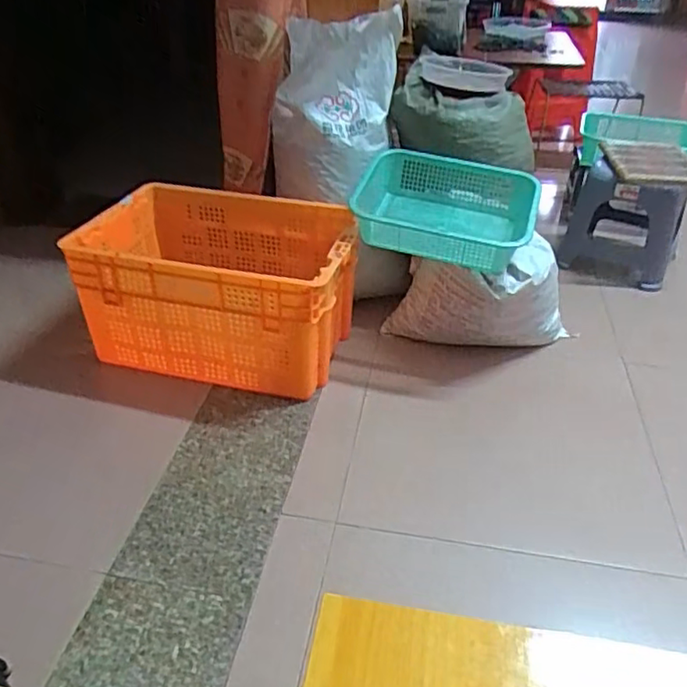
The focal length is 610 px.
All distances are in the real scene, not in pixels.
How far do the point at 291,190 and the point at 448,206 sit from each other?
0.40m

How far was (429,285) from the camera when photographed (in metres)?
1.46

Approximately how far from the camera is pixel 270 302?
3.995 feet

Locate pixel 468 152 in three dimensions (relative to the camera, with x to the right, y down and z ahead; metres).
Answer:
(0.319, -0.486, 1.564)

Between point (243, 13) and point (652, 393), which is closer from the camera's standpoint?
point (243, 13)

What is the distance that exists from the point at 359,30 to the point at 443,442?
0.94 metres

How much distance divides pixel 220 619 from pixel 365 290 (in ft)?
3.37

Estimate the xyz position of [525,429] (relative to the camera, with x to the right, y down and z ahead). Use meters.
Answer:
(0.411, 0.195, 1.387)

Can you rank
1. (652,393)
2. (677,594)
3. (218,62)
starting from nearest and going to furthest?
1. (677,594)
2. (218,62)
3. (652,393)

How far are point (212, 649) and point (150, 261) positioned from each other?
723 millimetres

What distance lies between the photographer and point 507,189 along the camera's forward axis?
1.47 meters

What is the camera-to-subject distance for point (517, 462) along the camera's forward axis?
1.35 meters

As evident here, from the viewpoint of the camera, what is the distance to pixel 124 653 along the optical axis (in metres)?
0.91

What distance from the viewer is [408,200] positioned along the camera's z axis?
1.54m

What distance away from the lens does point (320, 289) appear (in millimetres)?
1186

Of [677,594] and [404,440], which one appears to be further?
[404,440]

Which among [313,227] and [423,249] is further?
[313,227]

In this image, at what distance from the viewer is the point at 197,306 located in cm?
127.9

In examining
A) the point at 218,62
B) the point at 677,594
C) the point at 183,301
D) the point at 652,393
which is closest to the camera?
the point at 677,594

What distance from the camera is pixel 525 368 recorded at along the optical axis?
4.930ft

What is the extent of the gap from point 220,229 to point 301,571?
908mm

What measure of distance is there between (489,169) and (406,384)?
0.56 m

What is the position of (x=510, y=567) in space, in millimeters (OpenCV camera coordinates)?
(288, 387, 1062)
